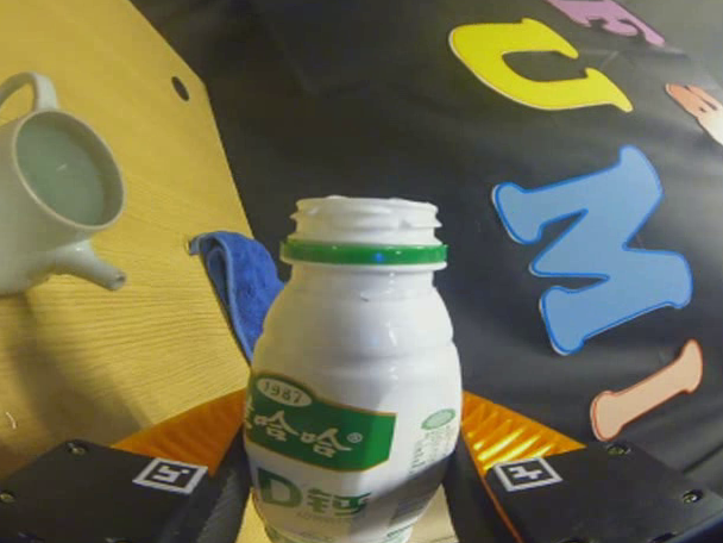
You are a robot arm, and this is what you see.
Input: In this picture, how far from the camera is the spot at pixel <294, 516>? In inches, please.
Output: 3.5 in from the camera.
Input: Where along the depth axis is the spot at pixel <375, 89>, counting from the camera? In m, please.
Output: About 0.560 m.
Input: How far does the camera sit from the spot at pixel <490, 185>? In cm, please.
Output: Estimated at 54.8 cm.
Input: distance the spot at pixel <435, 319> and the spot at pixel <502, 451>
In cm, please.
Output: Around 5.3 cm, point to point.
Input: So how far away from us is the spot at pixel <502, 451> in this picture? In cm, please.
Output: About 8.9 cm.
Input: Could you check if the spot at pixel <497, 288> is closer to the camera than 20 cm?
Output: no
